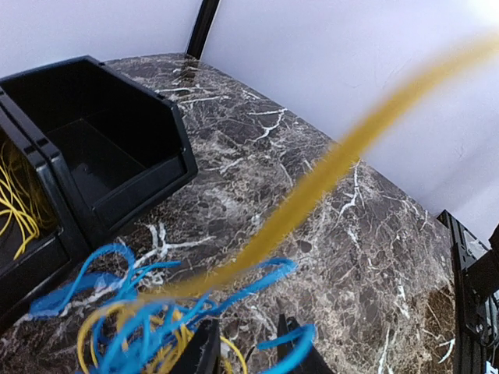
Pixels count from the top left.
Horizontal side of the black tray at (111, 138) where the fingertips appear: right
Relative to the marble, the gripper is on the left.
The way the black tray at (111, 138) must go, vertically in the frame, to land at the marble is down.
